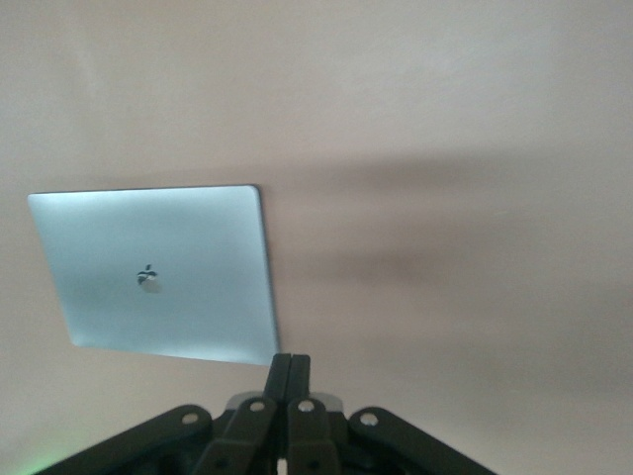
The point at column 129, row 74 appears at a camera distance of 385 millimetres.
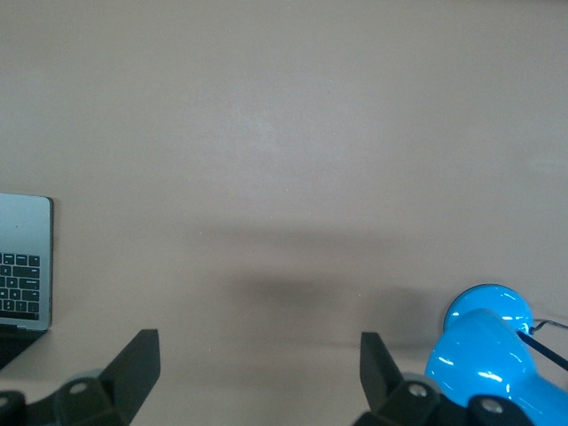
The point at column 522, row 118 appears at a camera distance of 516 millimetres.
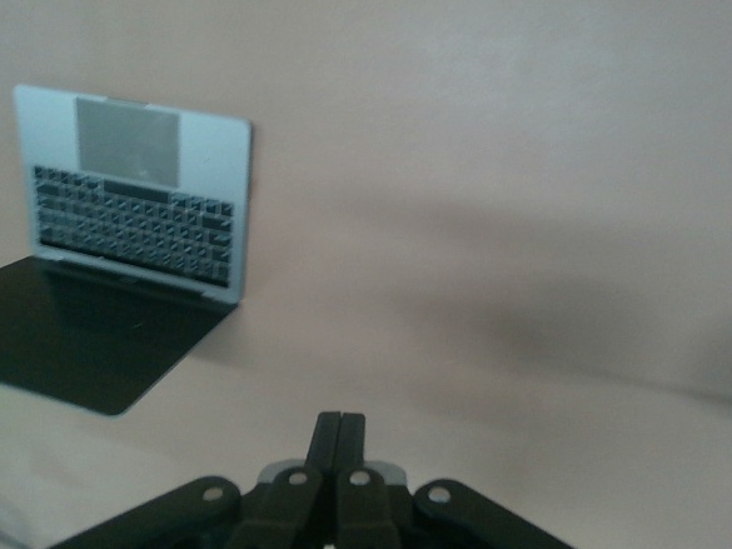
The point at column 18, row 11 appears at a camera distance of 546 millimetres.
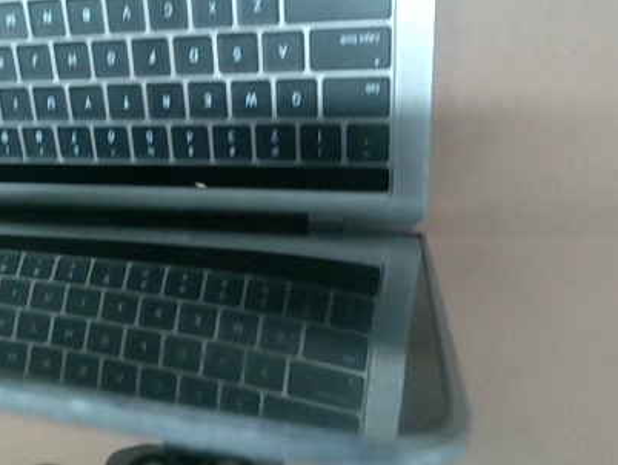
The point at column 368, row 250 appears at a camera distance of 244 millimetres.
